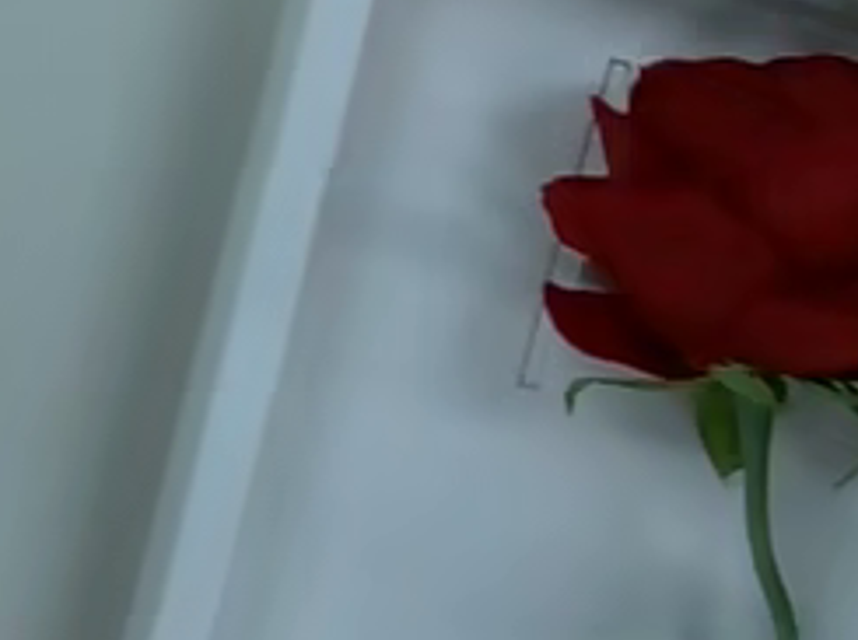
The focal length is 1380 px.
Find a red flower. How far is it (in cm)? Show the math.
Pixel: (789, 218)
Endpoints: (779, 61), (779, 372)
Span in the image = 372 − 61 = 311 px
Real span ≈ 5.7 cm
Depth = focal length × real span / span in the image = 1380 × 5.7 / 311 = 25.3 cm
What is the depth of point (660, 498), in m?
0.32
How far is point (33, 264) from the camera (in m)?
0.32
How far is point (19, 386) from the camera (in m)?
0.32
